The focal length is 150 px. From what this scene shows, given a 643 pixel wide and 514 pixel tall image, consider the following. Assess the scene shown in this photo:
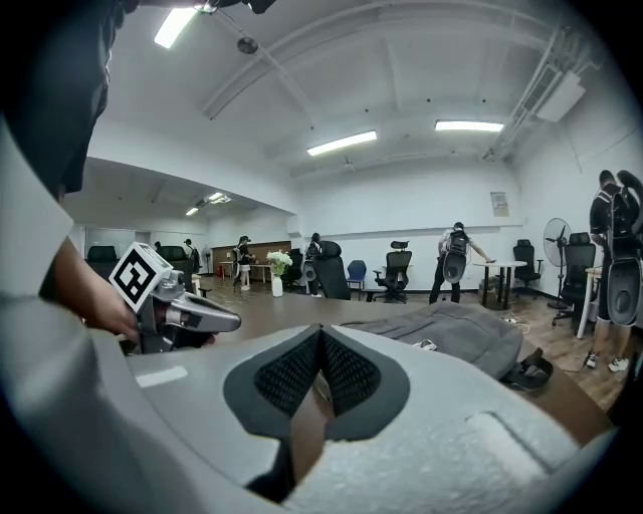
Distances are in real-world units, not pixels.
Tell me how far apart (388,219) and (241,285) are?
4418mm

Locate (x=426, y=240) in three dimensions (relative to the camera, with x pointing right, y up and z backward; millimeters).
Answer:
(2195, 233, -2807)

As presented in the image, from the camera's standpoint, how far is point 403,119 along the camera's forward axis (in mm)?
1897

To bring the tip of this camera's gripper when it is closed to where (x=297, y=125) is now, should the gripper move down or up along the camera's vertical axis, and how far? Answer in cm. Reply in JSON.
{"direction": "up", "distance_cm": 237.7}

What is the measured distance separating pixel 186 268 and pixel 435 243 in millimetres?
4137

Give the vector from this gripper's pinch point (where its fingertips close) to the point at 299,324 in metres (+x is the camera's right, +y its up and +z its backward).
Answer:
(-0.073, -0.218, -0.419)

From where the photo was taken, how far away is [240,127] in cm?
215.8

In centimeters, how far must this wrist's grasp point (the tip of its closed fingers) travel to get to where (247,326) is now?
51.6

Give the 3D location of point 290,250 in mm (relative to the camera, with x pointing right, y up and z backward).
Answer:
(-881, 32, -4294)

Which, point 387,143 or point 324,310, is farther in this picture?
point 387,143

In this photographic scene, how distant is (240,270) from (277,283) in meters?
3.875

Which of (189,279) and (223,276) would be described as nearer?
(189,279)

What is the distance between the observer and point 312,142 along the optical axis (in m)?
2.701

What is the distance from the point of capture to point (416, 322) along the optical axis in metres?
0.374

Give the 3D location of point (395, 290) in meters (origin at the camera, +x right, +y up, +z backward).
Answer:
(1.328, -0.705, -2.531)

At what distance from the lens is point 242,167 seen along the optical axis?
2.461m

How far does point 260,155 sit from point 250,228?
283.4cm

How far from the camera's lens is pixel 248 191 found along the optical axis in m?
2.612

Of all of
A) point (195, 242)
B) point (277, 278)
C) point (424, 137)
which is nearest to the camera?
point (277, 278)

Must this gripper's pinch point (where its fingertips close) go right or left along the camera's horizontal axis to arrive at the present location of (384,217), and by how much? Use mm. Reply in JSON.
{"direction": "right", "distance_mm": 1386}

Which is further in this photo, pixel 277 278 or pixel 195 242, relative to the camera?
pixel 195 242

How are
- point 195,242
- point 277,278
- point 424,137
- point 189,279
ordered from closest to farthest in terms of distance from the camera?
point 277,278 < point 189,279 < point 424,137 < point 195,242

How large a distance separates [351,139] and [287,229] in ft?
9.227

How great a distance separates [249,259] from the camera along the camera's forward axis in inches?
165.88

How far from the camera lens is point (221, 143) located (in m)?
2.010

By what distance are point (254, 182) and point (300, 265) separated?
2278 millimetres

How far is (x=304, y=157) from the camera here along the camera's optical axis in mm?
3124
